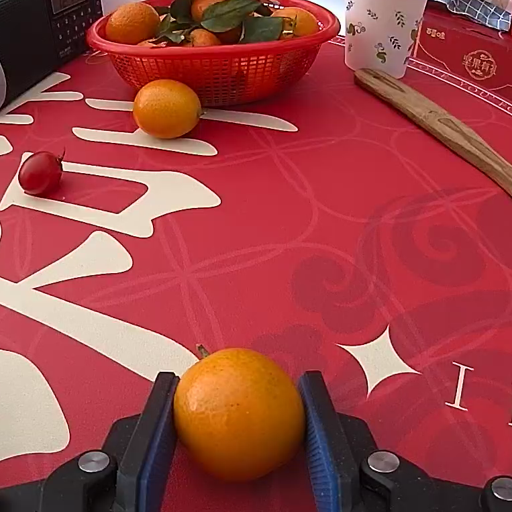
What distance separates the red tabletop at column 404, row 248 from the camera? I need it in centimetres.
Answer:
16.7 cm
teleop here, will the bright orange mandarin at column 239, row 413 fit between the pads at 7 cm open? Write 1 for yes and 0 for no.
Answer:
1
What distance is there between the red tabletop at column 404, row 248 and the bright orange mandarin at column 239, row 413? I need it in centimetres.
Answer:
11.1 cm
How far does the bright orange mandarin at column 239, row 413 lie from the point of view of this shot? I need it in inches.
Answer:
3.7 in
